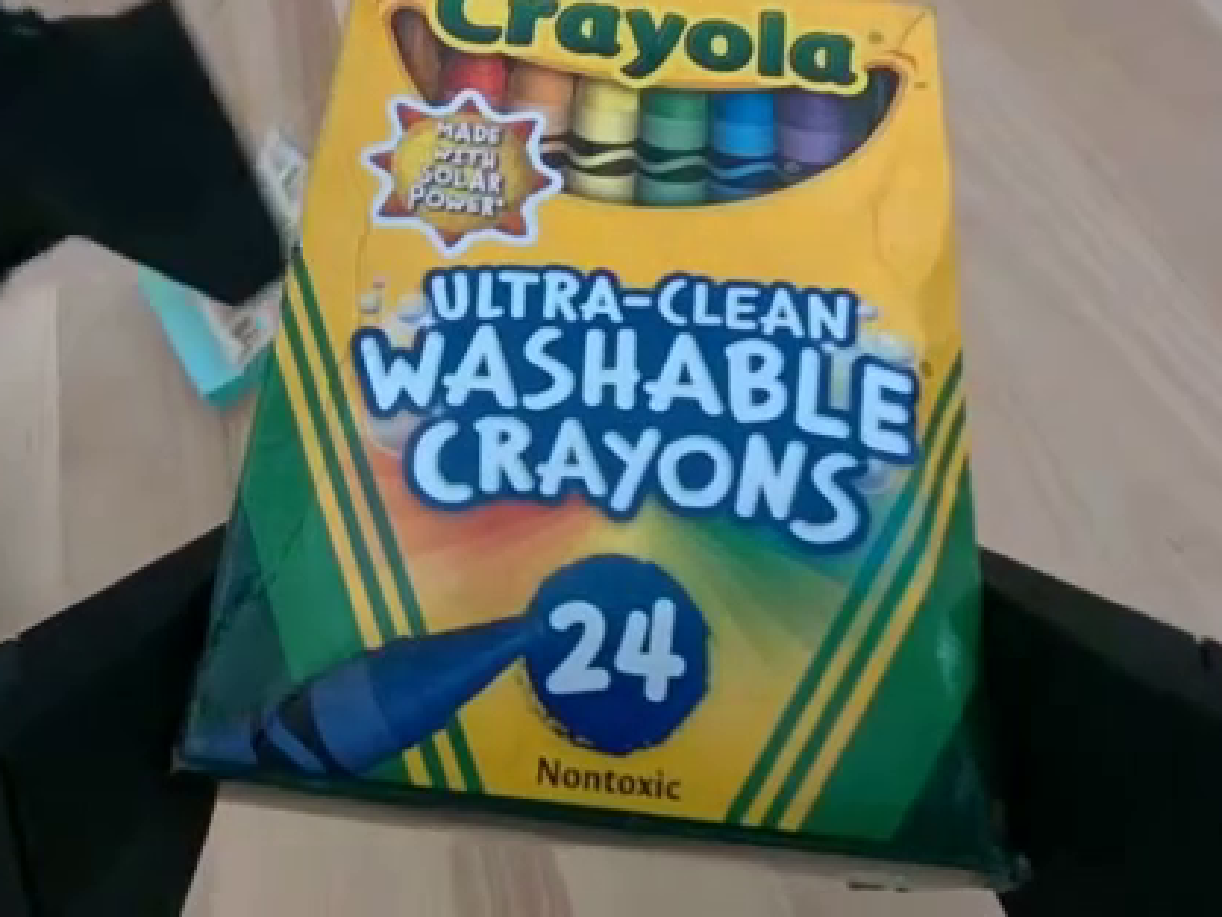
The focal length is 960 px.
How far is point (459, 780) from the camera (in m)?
0.078
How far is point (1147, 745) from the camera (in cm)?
6.7
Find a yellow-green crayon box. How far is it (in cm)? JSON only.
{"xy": [594, 606], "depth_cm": 8.3}
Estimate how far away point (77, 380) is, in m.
0.349
